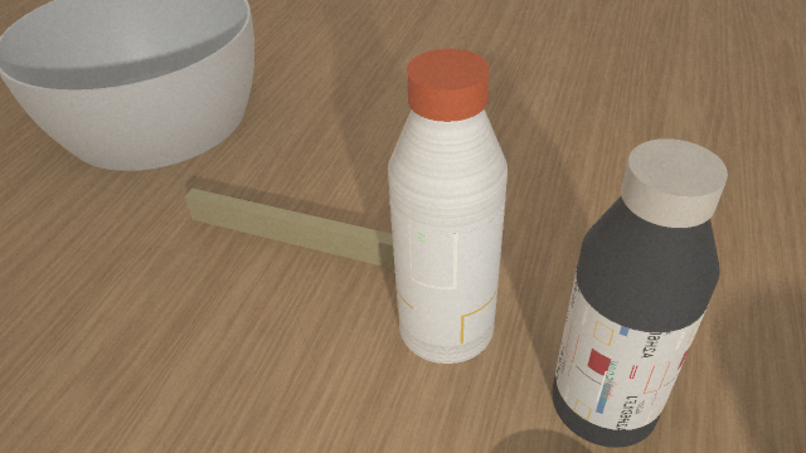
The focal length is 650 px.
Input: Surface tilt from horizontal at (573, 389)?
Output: ~90°
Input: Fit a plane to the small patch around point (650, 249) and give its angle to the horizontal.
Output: ~68°
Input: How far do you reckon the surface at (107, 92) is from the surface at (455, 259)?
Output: ~9.6 inches
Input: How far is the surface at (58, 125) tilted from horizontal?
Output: ~79°
